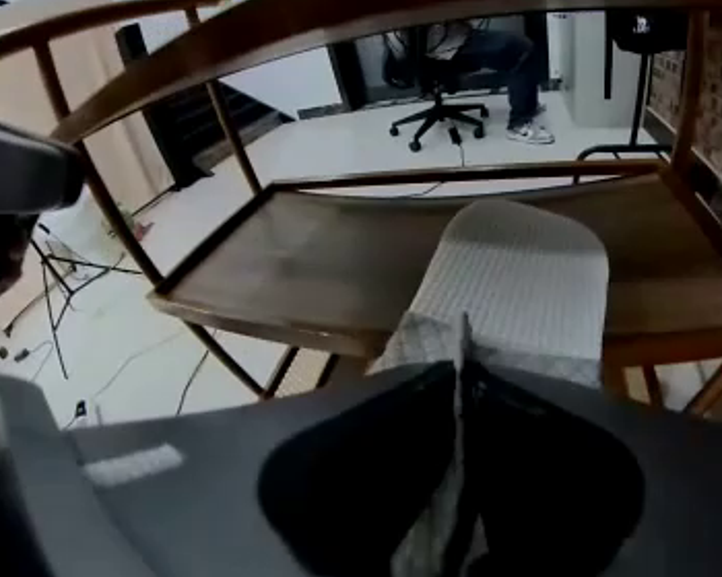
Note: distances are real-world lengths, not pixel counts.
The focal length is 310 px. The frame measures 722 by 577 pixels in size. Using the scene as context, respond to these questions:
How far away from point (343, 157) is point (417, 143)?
50.5 cm

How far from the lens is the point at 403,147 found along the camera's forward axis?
1.739 m

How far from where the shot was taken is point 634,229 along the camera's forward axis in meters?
0.225

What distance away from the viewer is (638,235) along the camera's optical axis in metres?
0.218

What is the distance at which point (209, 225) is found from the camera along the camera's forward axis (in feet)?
5.913

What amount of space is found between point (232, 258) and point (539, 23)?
99.35 inches

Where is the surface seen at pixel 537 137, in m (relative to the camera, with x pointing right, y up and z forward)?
(0.877, 0.766, 1.276)

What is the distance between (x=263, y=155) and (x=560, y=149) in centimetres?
223.2

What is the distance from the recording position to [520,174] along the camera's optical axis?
1.185ft

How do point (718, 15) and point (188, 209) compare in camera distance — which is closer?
point (718, 15)

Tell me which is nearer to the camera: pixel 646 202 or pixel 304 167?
pixel 646 202

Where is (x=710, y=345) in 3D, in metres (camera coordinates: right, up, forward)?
(0.224, -0.057, 0.128)

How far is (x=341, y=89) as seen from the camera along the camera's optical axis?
2.592 m

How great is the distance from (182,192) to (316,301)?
265.5 cm

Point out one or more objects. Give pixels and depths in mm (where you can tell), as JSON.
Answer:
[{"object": "pale grey slipper", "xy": [514, 275]}, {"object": "person", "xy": [461, 52], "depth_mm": 1208}]

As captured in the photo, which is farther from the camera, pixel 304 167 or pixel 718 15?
pixel 304 167

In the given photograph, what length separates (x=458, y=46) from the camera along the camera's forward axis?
1171mm

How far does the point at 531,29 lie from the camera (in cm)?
151.2
